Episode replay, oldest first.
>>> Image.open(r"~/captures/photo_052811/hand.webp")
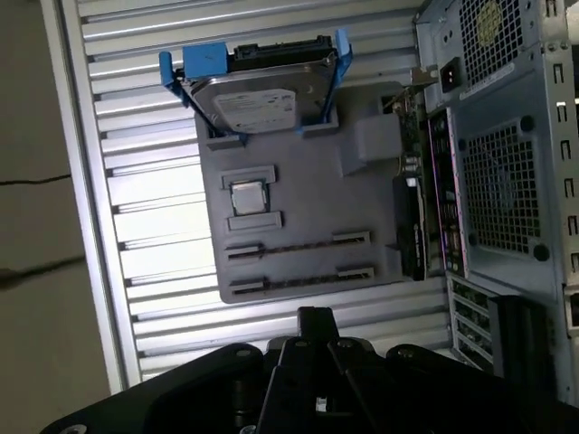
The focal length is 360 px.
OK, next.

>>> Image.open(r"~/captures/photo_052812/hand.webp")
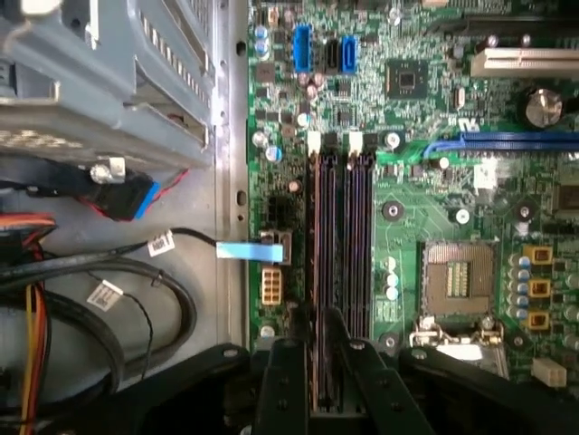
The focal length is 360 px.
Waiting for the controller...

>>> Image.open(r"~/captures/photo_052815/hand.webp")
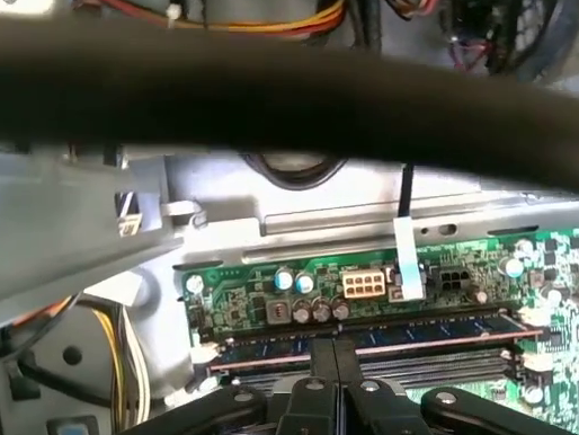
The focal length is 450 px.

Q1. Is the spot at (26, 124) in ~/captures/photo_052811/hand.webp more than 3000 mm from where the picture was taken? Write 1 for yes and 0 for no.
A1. 0

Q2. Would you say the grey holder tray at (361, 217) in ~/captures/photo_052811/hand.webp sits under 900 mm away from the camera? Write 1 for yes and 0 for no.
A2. 1

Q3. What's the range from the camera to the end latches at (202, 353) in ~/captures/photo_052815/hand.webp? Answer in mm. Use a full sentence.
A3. The distance from the camera to the end latches at (202, 353) in ~/captures/photo_052815/hand.webp is 197 mm.

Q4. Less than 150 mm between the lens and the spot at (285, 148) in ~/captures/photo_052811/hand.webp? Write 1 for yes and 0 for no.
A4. 0

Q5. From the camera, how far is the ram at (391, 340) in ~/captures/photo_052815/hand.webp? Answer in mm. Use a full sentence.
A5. The distance between the lens and the ram at (391, 340) in ~/captures/photo_052815/hand.webp is 188 mm.

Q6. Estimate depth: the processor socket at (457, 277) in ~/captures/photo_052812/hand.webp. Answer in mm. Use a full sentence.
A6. The range from the camera to the processor socket at (457, 277) in ~/captures/photo_052812/hand.webp is 201 mm.

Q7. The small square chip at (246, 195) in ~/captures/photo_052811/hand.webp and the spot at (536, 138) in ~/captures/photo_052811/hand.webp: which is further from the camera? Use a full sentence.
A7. Between the small square chip at (246, 195) in ~/captures/photo_052811/hand.webp and the spot at (536, 138) in ~/captures/photo_052811/hand.webp, the object deeper in the scene is the small square chip at (246, 195) in ~/captures/photo_052811/hand.webp.

